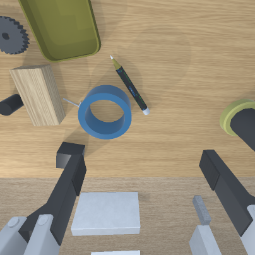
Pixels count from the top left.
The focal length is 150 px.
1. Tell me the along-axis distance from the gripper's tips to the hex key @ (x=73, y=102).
20.0 cm.
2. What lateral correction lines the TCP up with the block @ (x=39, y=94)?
Left 17.1 cm.
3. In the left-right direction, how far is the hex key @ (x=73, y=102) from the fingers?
Left 13.0 cm.
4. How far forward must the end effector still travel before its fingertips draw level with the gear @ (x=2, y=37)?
18.8 cm.
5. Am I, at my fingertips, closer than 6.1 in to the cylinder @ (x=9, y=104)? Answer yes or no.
No.
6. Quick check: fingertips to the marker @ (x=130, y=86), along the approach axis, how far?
19.0 cm.
